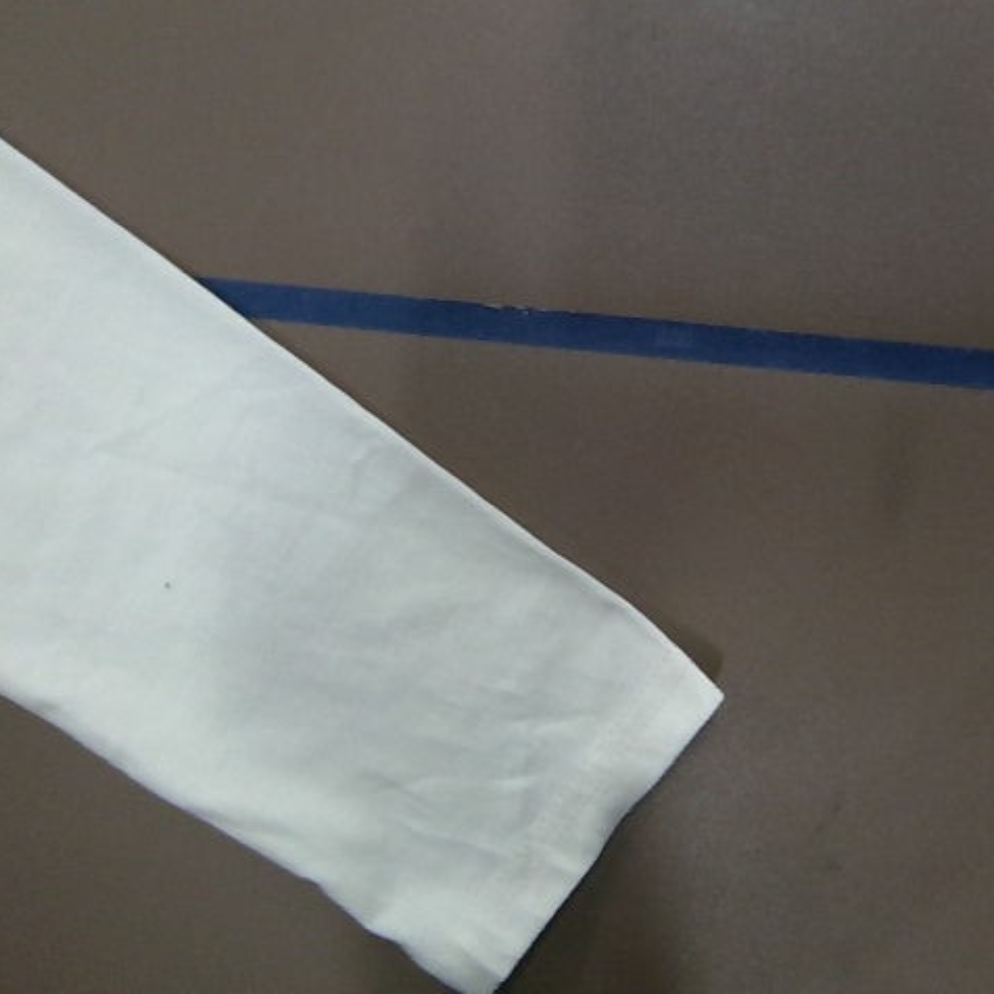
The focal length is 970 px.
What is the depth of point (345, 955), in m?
0.283
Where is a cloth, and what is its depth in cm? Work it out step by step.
Position in the image: (222, 577)
Endpoints: (87, 747), (347, 399)
Span in pixels = √((347 − 87)² + (747 − 399)²) = 434 px
True span ≈ 12.5 cm
Distance from the camera = focal length × true span ÷ span in pixels = 970 × 12.5 ÷ 434 = 27.9 cm
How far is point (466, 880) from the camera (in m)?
0.266
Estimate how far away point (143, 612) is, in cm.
26.9
